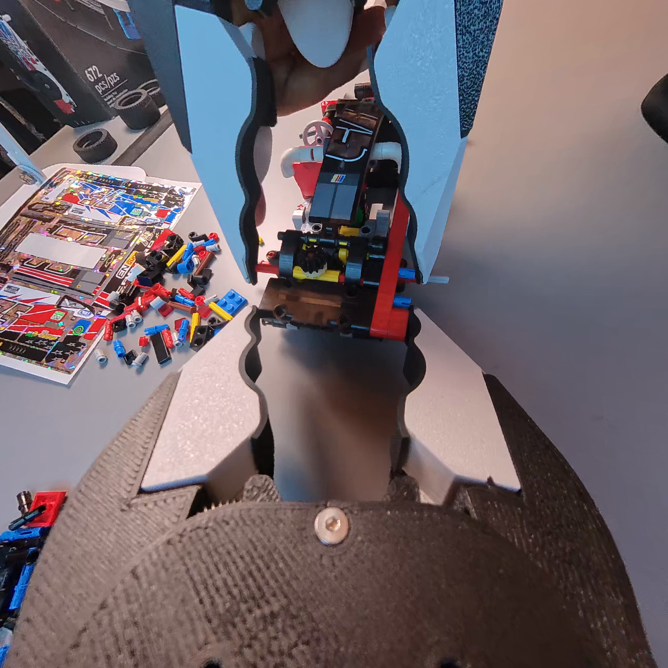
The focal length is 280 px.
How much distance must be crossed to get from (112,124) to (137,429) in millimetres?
469

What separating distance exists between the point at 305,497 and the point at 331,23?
0.200 meters

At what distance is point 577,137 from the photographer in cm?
21.6

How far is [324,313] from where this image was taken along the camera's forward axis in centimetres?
13.4

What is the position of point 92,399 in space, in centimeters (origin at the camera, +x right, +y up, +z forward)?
(-16.0, -4.3, 18.5)

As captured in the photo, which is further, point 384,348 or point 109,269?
point 109,269

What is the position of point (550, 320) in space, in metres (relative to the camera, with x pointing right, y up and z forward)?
(0.123, 0.008, 0.159)

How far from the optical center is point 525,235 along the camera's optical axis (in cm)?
18.6

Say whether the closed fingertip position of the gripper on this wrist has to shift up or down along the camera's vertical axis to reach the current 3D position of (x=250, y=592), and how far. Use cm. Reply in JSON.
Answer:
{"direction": "down", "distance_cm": 5.4}

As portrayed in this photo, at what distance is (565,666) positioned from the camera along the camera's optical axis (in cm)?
3.7

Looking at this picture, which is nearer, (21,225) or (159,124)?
(21,225)

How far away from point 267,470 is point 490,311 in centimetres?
15.4

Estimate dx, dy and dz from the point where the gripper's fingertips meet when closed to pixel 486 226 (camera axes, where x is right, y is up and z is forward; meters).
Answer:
(0.106, 0.060, 0.042)

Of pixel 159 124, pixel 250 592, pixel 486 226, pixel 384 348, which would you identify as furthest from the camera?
pixel 159 124

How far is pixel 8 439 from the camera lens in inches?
7.13

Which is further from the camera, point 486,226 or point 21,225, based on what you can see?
point 21,225

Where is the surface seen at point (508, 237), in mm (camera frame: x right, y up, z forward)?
(117, 65, 188)

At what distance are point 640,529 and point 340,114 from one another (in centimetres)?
23.7

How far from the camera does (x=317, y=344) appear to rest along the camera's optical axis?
0.579ft

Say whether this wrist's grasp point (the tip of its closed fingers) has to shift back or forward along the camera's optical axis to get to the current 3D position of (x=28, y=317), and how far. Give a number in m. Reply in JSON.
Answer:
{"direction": "forward", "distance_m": 0.068}

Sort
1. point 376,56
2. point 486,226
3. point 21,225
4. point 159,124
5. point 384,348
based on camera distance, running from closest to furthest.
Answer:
point 376,56
point 384,348
point 486,226
point 21,225
point 159,124

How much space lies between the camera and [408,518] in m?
0.051

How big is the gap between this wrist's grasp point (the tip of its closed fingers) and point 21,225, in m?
0.322

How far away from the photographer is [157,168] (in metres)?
0.295

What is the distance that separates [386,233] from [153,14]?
0.119m

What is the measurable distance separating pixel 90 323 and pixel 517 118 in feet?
1.253

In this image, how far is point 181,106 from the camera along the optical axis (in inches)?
4.03
